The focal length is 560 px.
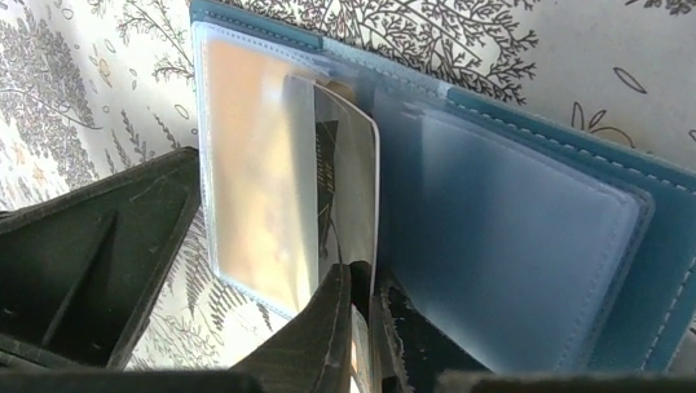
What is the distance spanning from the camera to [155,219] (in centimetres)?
19.3

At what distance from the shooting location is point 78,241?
18.8 cm

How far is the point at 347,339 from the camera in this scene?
96 mm

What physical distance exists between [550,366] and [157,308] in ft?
0.772

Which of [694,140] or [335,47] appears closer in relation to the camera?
[694,140]

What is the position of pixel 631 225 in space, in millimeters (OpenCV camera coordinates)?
(50, 5, 96)

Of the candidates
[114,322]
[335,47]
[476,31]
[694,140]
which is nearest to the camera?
[694,140]

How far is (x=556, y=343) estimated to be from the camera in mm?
114

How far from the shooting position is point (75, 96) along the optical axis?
0.276 meters

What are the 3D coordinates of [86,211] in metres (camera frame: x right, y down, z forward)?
(-0.087, 0.005, 0.188)

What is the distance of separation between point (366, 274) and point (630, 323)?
5.8 centimetres

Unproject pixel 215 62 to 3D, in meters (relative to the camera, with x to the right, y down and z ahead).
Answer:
(-0.039, -0.040, 0.169)

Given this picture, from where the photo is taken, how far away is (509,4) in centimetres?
10.8

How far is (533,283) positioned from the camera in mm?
113

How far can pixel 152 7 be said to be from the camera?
0.199 meters

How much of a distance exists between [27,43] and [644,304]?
310mm

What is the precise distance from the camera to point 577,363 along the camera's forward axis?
11.4 cm

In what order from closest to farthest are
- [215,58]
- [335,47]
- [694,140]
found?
1. [694,140]
2. [335,47]
3. [215,58]

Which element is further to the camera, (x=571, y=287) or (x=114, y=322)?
(x=114, y=322)

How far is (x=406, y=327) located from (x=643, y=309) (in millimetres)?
46

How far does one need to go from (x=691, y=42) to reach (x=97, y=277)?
7.12 inches

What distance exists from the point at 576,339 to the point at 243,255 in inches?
4.51
